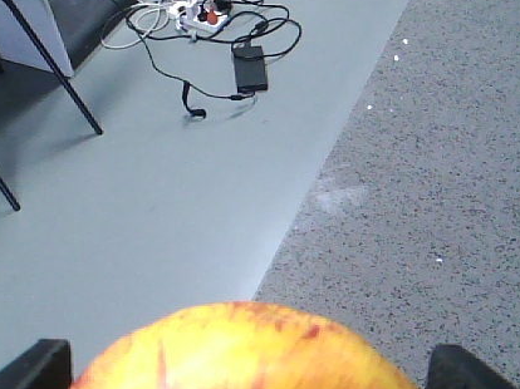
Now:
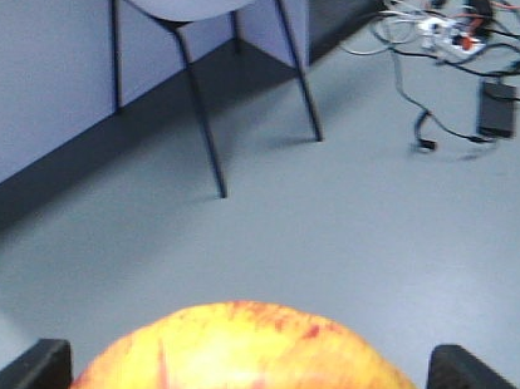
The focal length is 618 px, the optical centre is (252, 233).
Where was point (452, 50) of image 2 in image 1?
[202, 27]
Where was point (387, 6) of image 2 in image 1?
[137, 0]
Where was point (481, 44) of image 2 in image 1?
[226, 16]
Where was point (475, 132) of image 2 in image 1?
[236, 92]
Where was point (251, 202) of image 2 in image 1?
[46, 206]
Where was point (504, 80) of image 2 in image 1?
[251, 43]
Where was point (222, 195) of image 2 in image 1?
[16, 208]
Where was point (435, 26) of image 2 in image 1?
[181, 9]
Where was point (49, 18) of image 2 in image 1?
out of view
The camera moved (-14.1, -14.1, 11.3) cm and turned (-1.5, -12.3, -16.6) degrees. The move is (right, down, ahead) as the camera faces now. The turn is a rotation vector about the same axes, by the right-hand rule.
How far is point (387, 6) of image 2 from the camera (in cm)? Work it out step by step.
Match in image 1: (137, 0)
Lens distortion: small
Corrected for the turn = (137, 0) rotated by (1.5, 12.3, 16.6) degrees = (342, -22)
Parallax in x = 342 - 387 = -45 px
Pixels from centre = 342 - 252 = 90 px
Depth = (focal length * move right - pixels from centre * move ahead) / parallax = (618 * (-14.1) - 90 * 11.3) / (-45) = (-8713.8 - 1017) / (-45) = -9730.8 / (-45) = 216.2 cm
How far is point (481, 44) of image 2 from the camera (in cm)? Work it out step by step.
Match in image 1: (226, 16)
Lens distortion: small
Corrected for the turn = (226, 16) rotated by (1.5, 12.3, 16.6) degrees = (427, 13)
Parallax in x = 427 - 481 = -54 px
Pixels from centre = 427 - 252 = 175 px
Depth = (focal length * move right - pixels from centre * move ahead) / parallax = (618 * (-14.1) - 175 * 11.3) / (-54) = (-8713.8 - 1977.5) / (-54) = -10691.3 / (-54) = 198.0 cm
